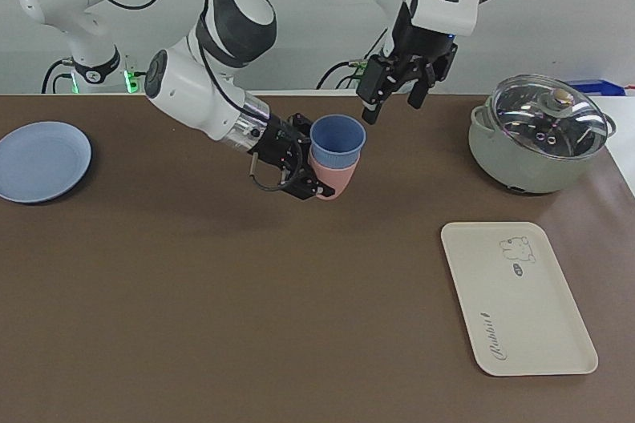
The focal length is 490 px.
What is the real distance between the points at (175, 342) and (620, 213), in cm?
97.4
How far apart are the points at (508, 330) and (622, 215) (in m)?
0.414
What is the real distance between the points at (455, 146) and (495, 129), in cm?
13.2
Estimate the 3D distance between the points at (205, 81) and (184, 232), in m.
0.416
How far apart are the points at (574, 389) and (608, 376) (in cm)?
7.1
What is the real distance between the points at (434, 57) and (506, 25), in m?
1.525
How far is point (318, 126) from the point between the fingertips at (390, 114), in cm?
11.8
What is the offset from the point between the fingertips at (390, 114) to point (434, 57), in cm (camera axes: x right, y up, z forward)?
2.5, 5.4, -10.9
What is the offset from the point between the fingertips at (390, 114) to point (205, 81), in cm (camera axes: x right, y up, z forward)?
-26.3, 4.2, -3.2
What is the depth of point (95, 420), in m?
0.803
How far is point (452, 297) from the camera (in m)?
0.930
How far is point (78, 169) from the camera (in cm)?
108.7
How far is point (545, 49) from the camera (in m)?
1.962
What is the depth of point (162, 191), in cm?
107.1
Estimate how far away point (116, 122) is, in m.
1.184
